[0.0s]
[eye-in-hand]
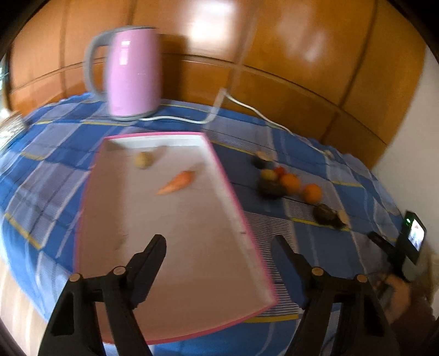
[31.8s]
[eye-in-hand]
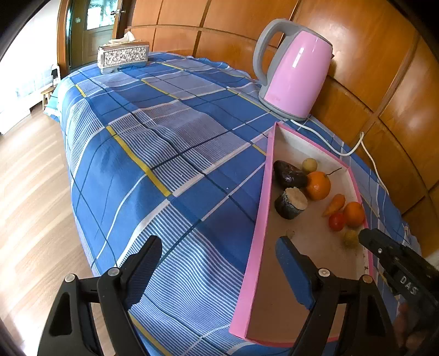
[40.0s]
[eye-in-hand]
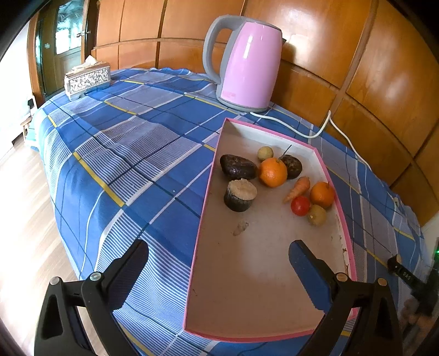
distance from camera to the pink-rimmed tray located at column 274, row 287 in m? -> 0.144m.
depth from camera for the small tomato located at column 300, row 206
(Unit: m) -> 0.195m.
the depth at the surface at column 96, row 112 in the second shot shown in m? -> 0.222m.
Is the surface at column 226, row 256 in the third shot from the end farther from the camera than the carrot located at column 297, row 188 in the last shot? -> No.
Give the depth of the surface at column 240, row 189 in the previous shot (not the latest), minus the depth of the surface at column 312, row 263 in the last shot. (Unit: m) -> 0.118m.
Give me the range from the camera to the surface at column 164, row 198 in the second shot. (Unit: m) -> 0.165m.
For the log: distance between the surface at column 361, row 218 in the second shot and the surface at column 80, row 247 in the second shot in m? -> 0.448m.
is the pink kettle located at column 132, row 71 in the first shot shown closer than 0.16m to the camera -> No.
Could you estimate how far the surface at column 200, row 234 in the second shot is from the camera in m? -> 0.152m.
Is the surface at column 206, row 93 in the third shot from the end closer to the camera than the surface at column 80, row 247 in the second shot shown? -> No.
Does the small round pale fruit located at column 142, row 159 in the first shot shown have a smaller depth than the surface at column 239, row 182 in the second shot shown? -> No.
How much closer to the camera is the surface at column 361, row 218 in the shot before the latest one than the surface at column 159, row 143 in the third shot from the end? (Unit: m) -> 0.107m.
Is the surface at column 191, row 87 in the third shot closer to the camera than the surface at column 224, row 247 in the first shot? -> No.
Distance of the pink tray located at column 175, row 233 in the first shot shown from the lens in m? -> 0.195m.
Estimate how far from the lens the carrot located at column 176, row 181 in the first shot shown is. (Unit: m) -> 0.231m.
